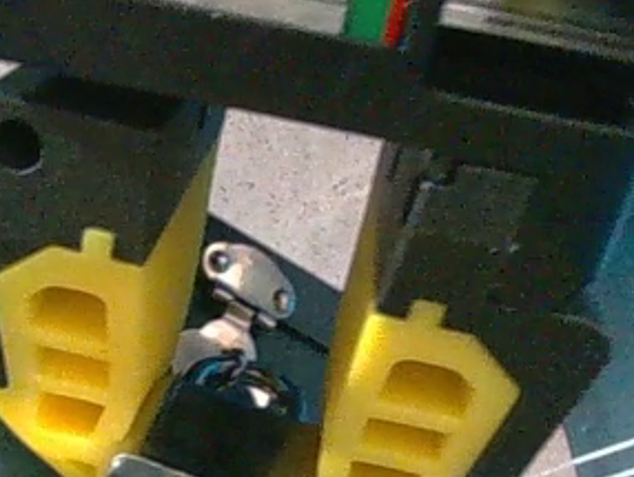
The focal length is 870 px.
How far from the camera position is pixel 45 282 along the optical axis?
0.10 meters

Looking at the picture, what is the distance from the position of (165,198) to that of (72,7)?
2.8 centimetres

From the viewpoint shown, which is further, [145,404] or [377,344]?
[145,404]

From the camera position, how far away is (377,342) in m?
0.10

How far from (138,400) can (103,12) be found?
0.06 metres

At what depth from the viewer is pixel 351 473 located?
0.12 meters

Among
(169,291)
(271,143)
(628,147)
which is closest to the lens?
(628,147)

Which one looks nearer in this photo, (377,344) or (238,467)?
(377,344)

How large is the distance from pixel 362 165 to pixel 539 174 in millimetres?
523

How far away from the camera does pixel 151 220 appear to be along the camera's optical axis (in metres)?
0.10

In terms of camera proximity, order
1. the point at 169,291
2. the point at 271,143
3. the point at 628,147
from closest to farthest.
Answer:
the point at 628,147, the point at 169,291, the point at 271,143

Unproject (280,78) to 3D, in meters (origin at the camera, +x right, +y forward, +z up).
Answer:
(-0.004, 0.082, 0.015)

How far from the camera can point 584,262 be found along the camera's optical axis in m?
0.09

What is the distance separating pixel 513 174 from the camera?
85 millimetres

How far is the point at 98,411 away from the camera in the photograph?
12.2 centimetres

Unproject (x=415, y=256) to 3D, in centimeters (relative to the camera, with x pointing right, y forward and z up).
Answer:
(1.0, 9.1, -0.2)

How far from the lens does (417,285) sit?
93mm

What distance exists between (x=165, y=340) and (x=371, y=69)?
6.2 centimetres

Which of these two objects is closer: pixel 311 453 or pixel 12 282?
pixel 12 282

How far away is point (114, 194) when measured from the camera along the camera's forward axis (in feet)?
0.31

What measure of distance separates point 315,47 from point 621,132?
0.03 metres

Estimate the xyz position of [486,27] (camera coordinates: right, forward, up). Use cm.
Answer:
(1.5, 8.4, 1.9)
